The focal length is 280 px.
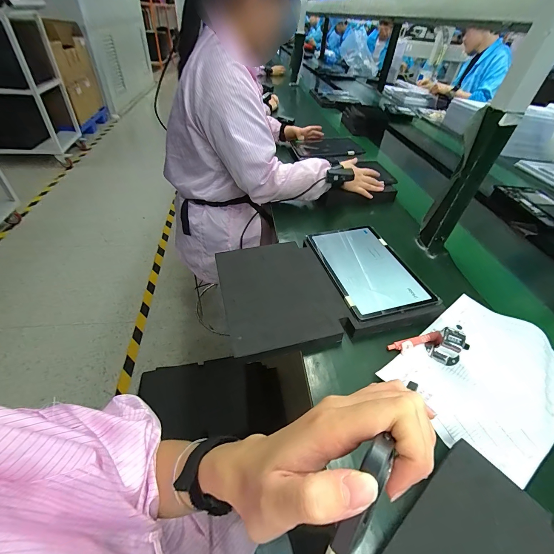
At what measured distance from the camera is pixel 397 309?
19.66 inches

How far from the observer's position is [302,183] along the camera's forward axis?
0.732 meters

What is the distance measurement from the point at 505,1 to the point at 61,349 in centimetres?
205.2

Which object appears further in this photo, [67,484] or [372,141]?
[372,141]

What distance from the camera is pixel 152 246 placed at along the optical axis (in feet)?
6.261

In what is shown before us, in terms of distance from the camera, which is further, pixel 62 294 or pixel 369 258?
pixel 62 294

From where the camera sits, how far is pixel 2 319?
1493 mm

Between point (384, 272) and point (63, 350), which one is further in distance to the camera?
point (63, 350)

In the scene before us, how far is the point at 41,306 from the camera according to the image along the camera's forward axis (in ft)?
5.149

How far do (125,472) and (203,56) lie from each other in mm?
860

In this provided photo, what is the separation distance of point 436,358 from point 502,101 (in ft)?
1.494

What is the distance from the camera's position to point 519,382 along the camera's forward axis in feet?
1.435

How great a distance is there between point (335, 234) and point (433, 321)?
10.82 inches

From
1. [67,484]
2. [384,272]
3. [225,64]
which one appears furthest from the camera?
[225,64]

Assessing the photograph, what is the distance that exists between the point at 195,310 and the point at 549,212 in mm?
1482

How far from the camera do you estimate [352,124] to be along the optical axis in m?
1.335

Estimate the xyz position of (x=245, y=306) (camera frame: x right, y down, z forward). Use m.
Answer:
(-0.056, 0.054, 0.499)

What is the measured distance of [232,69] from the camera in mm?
683

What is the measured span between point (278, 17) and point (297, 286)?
774 millimetres

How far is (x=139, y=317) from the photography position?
1.437 m

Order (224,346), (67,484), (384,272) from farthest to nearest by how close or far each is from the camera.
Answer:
(224,346), (384,272), (67,484)

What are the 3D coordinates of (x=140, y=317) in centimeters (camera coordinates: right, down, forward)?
(-71.1, 20.9, 144.0)

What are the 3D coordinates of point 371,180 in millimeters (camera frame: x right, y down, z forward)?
(284, -291, 832)
